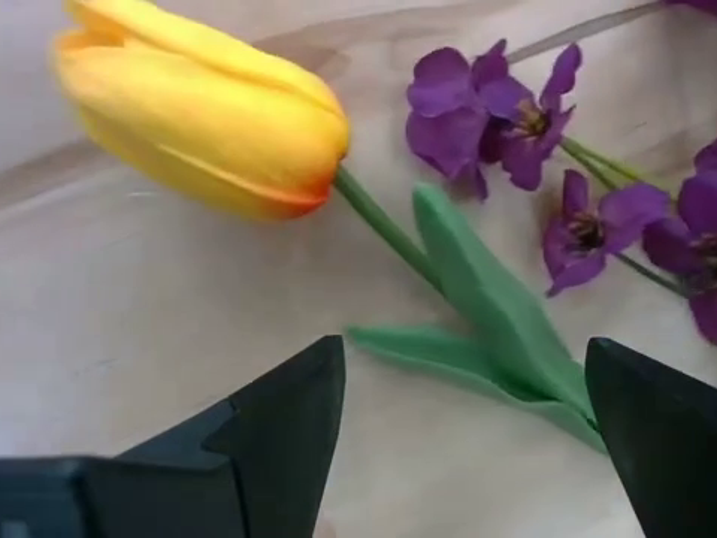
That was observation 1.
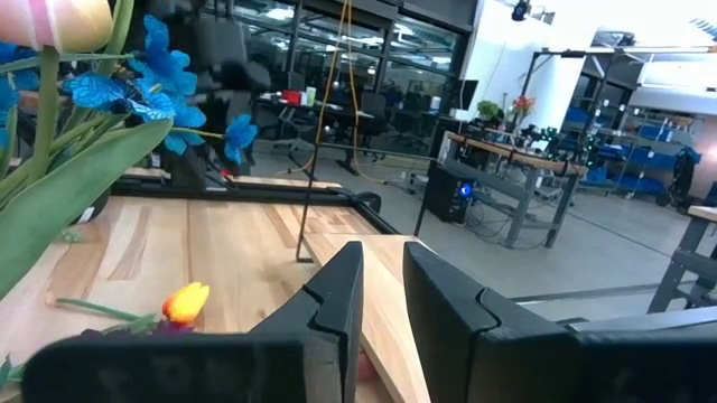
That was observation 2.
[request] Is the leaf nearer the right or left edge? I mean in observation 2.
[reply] left
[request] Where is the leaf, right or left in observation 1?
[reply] right
